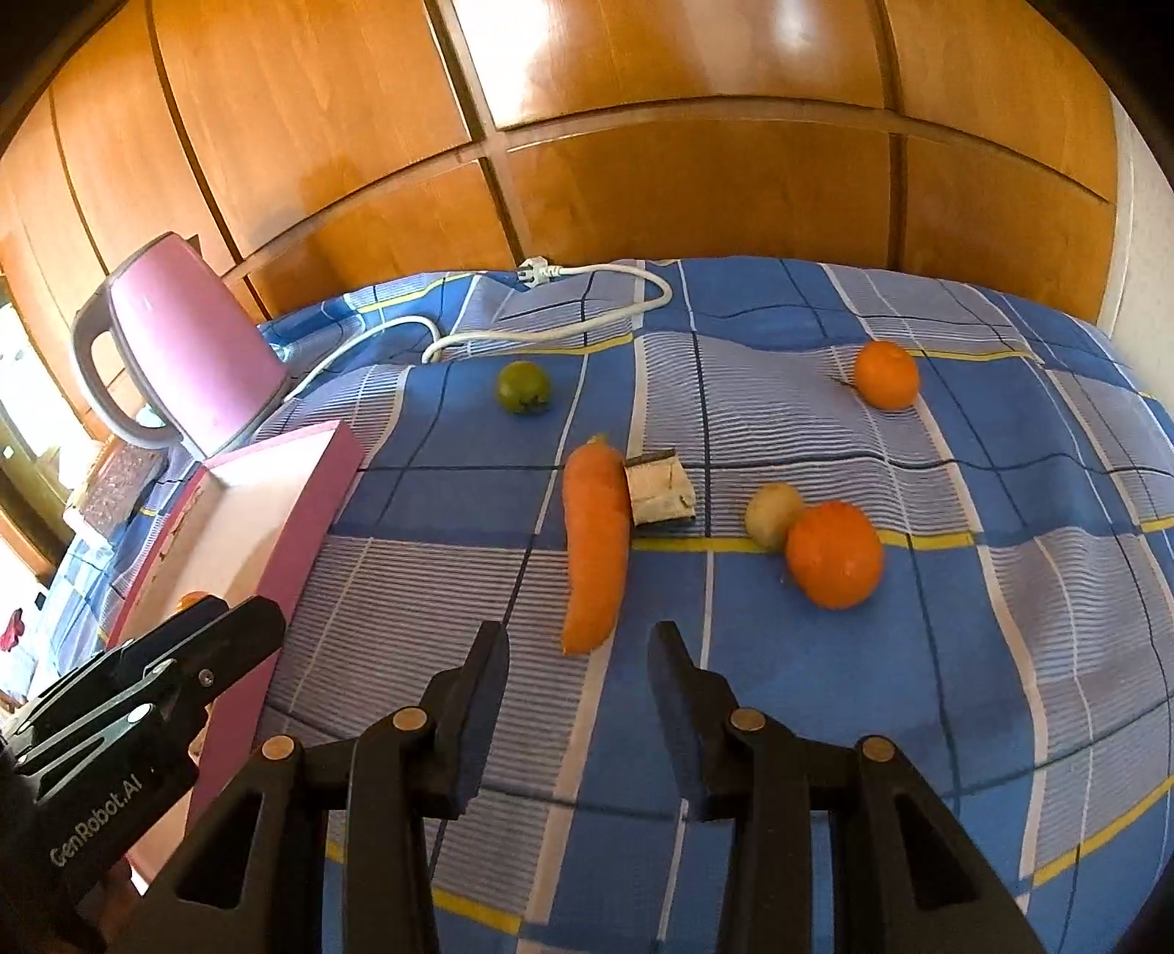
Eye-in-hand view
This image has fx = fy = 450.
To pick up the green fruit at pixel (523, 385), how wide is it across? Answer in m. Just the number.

0.033

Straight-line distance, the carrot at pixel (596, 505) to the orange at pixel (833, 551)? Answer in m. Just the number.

0.093

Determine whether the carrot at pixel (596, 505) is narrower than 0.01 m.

No.

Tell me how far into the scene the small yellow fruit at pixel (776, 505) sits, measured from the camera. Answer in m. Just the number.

0.165

